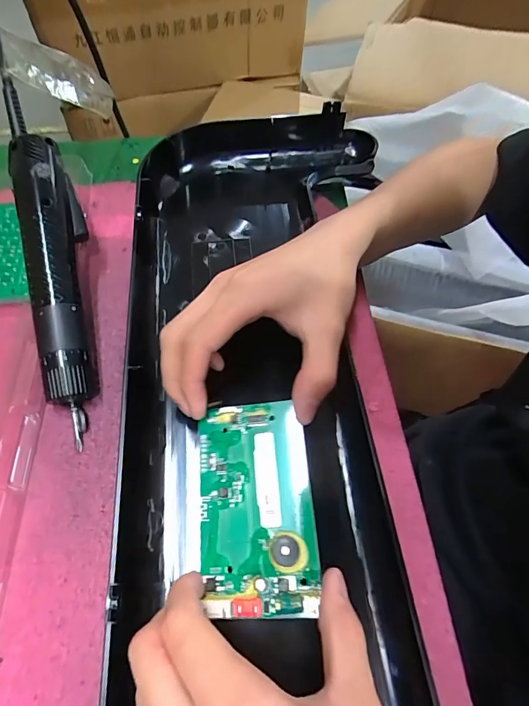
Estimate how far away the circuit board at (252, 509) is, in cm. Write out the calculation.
Opposite edges: (259, 403), (263, 618)
Actual size ≈ 11.5 cm
Size in pixels = √((263 − 259)² + (618 − 403)²) = 215 px
Focal length ≈ 410 px
Distance = focal length × actual size / size in pixels = 410 × 11.5 / 215 = 21.9 cm
